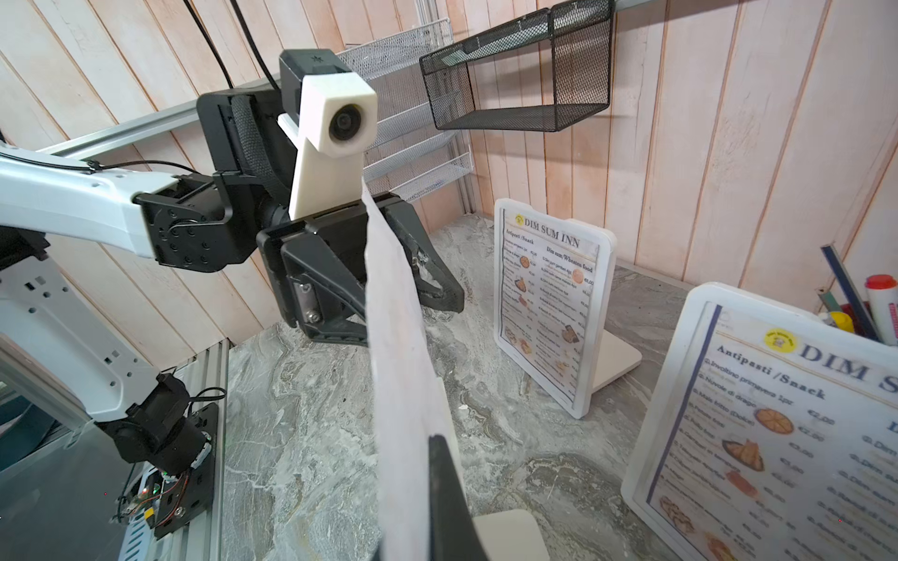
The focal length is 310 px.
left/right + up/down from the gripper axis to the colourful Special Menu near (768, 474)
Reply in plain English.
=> The alignment correction needed for the colourful Special Menu near (768, 474) in gripper coordinates is 21.6 cm right and 10.8 cm down.
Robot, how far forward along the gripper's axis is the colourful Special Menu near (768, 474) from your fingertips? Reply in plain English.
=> Along the tool axis, the colourful Special Menu near (768, 474) sits beyond the tool tip by 6.7 cm.
